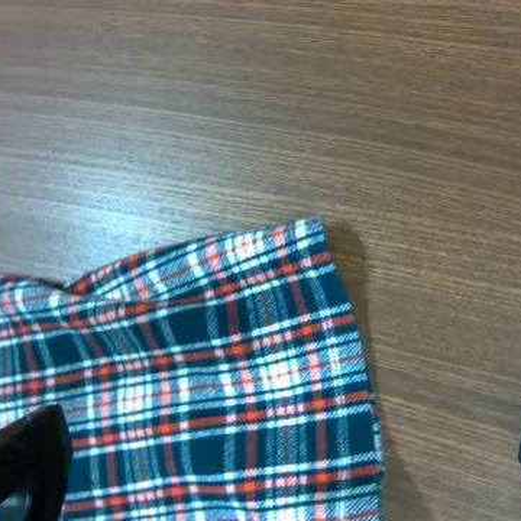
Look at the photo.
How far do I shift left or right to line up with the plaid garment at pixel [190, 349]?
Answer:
Left: 6.4 cm.
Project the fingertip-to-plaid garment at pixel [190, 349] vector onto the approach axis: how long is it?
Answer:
About 14.0 cm.
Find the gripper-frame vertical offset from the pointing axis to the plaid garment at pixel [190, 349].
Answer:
Down: 8.0 cm.
